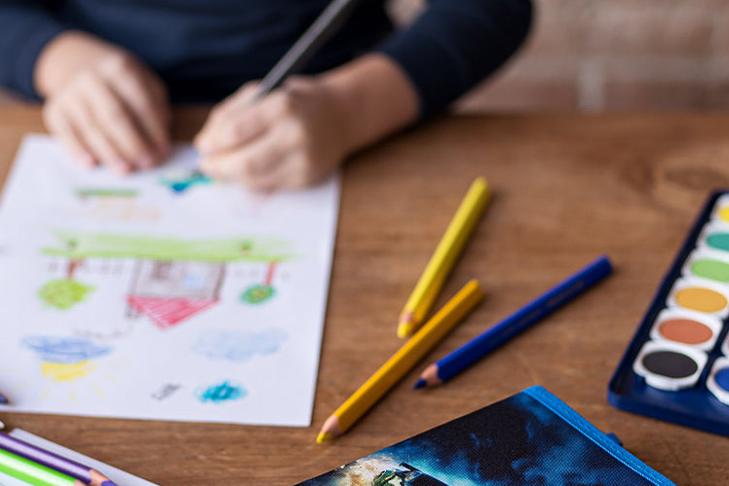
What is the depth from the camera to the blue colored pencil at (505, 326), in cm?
64.6
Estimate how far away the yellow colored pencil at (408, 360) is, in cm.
62.3
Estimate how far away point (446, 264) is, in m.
0.703
